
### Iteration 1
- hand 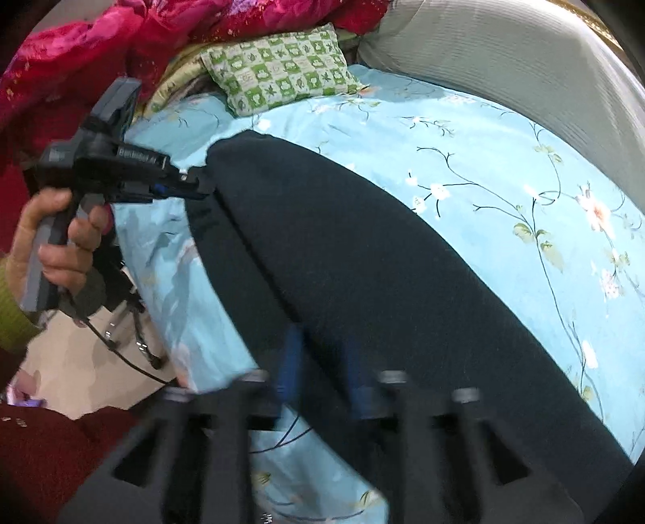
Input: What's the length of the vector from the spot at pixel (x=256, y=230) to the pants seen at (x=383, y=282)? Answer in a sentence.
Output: The 3D distance between the spot at pixel (x=256, y=230) and the pants seen at (x=383, y=282) comes to 107 mm.

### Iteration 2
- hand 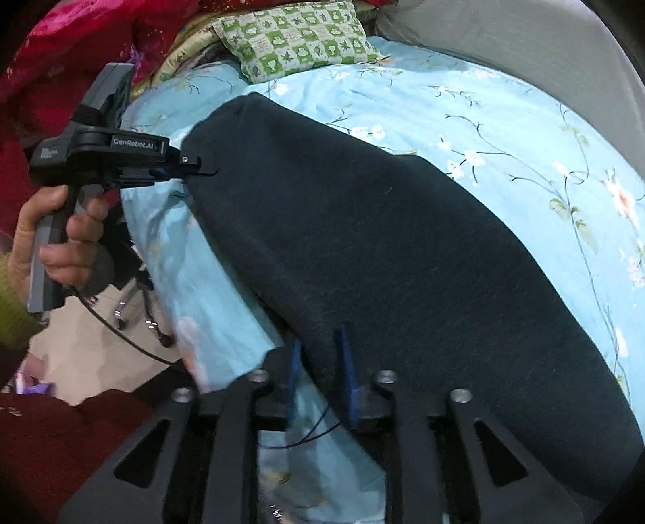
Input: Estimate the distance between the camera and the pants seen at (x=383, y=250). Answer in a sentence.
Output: In this image, the depth of the pants seen at (x=383, y=250) is roughly 144 mm.
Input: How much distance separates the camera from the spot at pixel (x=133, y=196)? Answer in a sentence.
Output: The camera is separated from the spot at pixel (x=133, y=196) by 252 mm.
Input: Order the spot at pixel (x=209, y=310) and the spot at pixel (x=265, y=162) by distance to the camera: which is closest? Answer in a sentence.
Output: Comparing the spot at pixel (x=209, y=310) with the spot at pixel (x=265, y=162), the nearer to the camera is the spot at pixel (x=209, y=310).
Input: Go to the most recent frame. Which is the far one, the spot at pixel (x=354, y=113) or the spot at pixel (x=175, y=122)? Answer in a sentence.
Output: Given the spot at pixel (x=354, y=113) and the spot at pixel (x=175, y=122), the farther one from the lens is the spot at pixel (x=175, y=122).
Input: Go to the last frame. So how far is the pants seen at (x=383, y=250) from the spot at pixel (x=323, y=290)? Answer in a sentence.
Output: The distance separating the pants seen at (x=383, y=250) and the spot at pixel (x=323, y=290) is roughly 43 mm.

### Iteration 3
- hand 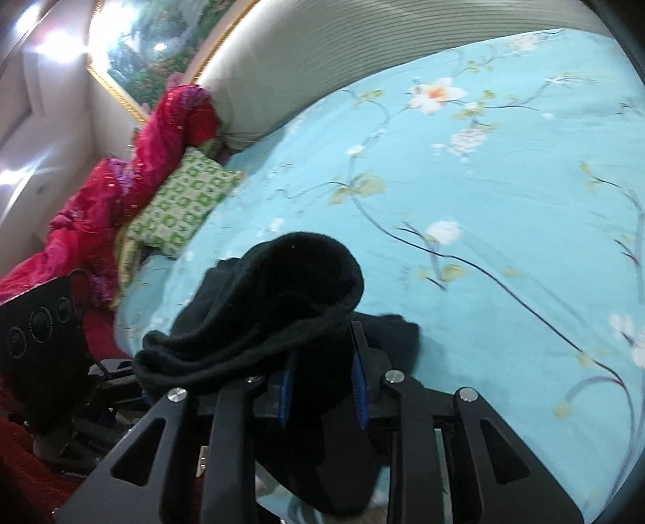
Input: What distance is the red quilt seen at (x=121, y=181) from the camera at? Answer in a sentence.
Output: The red quilt seen at (x=121, y=181) lies at roughly 567 mm from the camera.
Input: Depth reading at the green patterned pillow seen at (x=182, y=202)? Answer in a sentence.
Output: Along the camera's viewing axis, the green patterned pillow seen at (x=182, y=202) is 625 mm out.
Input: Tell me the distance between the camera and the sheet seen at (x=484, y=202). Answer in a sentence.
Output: The z-distance from the camera to the sheet seen at (x=484, y=202) is 162 mm.
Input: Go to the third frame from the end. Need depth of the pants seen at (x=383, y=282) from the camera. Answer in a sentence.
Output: The pants seen at (x=383, y=282) sit 147 mm from the camera.
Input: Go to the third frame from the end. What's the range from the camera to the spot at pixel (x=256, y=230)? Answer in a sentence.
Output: Measured from the camera, the spot at pixel (x=256, y=230) is 193 mm away.

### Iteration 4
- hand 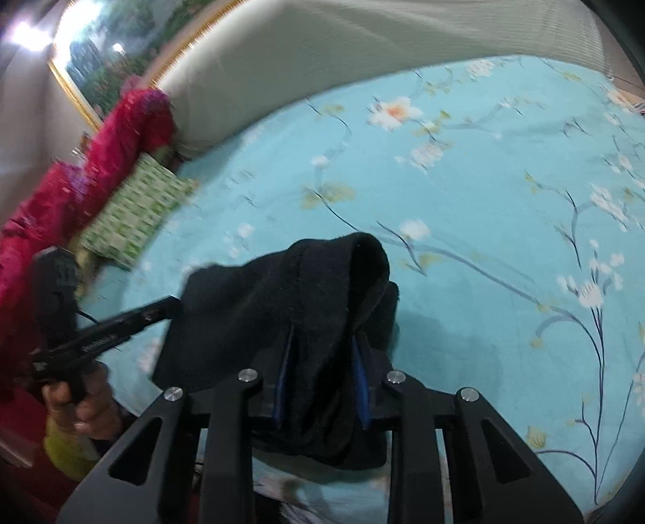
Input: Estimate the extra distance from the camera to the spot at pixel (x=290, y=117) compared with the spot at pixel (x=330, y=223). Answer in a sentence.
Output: Behind the spot at pixel (x=330, y=223), at a greater camera distance, sits the spot at pixel (x=290, y=117), by 229 mm.
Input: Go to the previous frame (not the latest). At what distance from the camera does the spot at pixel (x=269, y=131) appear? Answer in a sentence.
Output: From where the picture was taken, the spot at pixel (x=269, y=131) is about 682 mm away.
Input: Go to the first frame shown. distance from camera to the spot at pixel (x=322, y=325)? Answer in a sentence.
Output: The camera is separated from the spot at pixel (x=322, y=325) by 140 mm.
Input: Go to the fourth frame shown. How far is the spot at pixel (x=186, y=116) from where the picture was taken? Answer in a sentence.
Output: The picture puts the spot at pixel (x=186, y=116) at a depth of 611 mm.
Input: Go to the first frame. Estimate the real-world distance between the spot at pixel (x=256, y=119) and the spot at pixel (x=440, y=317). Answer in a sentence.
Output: Taking depth into account, the spot at pixel (x=256, y=119) and the spot at pixel (x=440, y=317) are 451 mm apart.
